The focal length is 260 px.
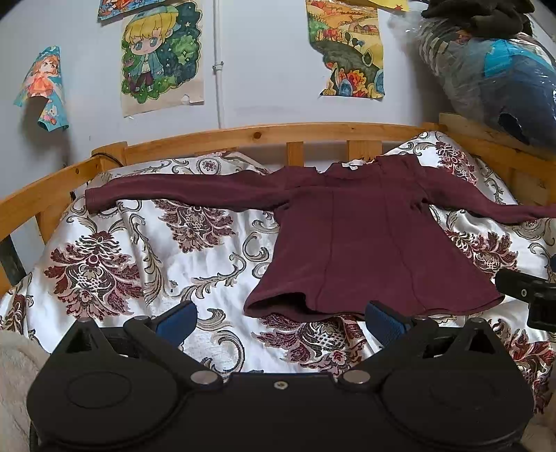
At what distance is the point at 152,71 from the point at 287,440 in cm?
85.1

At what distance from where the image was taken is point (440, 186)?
533 millimetres

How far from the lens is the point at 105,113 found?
0.597 m

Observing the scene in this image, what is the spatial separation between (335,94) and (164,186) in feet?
1.957

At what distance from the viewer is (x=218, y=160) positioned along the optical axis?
0.630 meters

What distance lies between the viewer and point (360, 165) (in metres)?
0.698

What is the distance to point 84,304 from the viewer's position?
0.230 metres

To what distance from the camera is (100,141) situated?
0.631m

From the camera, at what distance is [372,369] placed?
6.3 cm

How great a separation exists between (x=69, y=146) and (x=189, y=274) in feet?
2.328

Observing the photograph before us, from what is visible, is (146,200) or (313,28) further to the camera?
(313,28)

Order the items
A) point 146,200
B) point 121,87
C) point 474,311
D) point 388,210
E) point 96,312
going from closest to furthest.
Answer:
point 96,312
point 474,311
point 146,200
point 388,210
point 121,87

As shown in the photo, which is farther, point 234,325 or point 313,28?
point 313,28

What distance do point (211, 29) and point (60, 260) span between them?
72.2 cm

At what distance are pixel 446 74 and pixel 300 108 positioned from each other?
490 millimetres

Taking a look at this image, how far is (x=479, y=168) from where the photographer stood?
0.600 meters

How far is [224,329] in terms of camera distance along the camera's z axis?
0.290 meters

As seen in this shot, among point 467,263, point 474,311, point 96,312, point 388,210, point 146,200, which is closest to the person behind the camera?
point 96,312

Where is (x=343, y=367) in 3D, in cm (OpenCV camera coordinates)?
(6.6, 13.7, 25.3)

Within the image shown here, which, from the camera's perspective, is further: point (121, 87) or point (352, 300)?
point (121, 87)

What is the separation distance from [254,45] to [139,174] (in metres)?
0.507

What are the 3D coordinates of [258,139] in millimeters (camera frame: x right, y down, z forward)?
(-65, -279, 684)

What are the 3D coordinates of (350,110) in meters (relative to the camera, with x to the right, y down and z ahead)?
(0.223, -0.424, 0.752)
